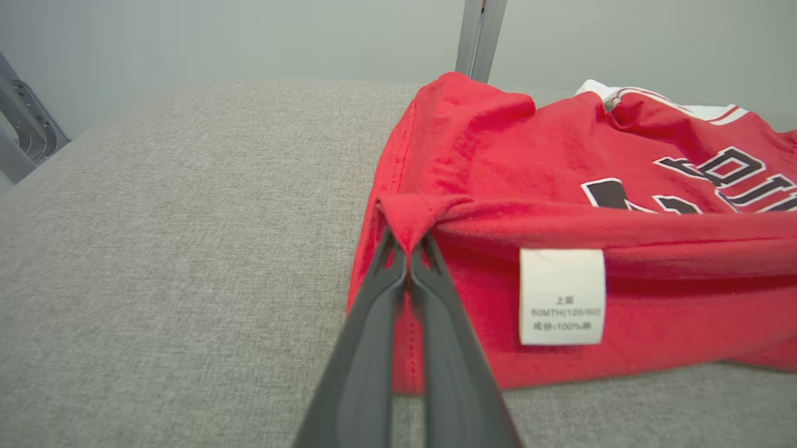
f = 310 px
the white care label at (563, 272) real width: 28 millimeters
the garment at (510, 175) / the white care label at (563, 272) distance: 103 millimeters
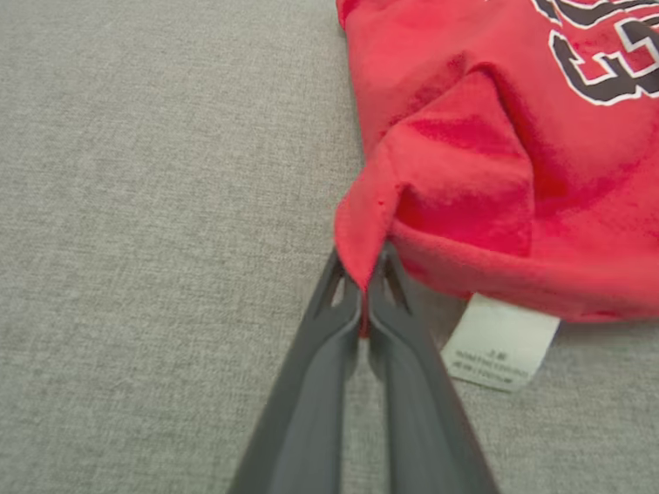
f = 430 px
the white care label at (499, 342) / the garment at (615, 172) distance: 99 millimeters
